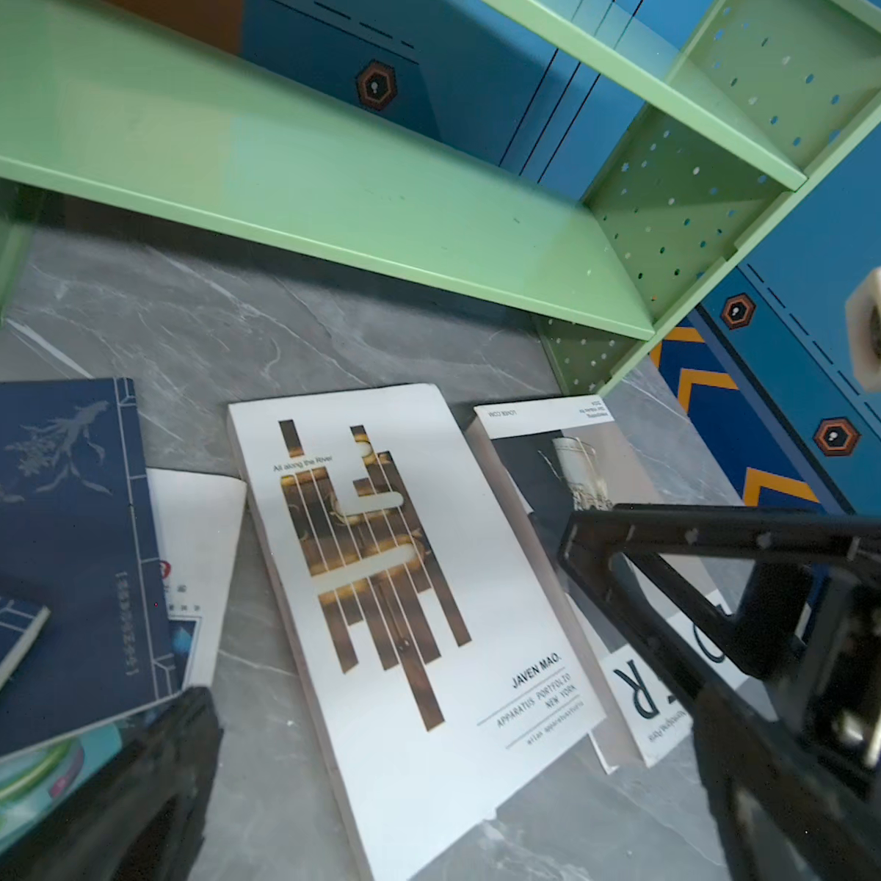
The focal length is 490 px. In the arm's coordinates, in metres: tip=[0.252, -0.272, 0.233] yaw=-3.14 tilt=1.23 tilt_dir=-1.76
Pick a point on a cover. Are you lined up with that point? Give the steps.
Cover: at (444, 680)
Spot straight below the gripper: (240, 824)
Offset right in the picture ≈ 0.095 m
Offset up in the picture ≈ 0.066 m
Picture right, in the arm's axes = (cos(yaw), sin(yaw)) = (cos(-3.14), sin(-3.14)) = (-1.000, -0.002)
Picture up, in the arm's axes = (-sin(yaw), cos(yaw)) = (0.002, -1.000)
Move = offset right · picture right + offset up · picture up = 0.095 · (-1.000, -0.002) + 0.066 · (0.002, -1.000) = (-0.095, -0.066) m
Goal = tip + move = (0.252, -0.272) + (-0.095, -0.066) = (0.157, -0.338) m
Distance to move = √((-0.095)² + (-0.066)²) = 0.116 m
Lined up (within 0.02 m)? 0.116 ≥ 0.02, so no
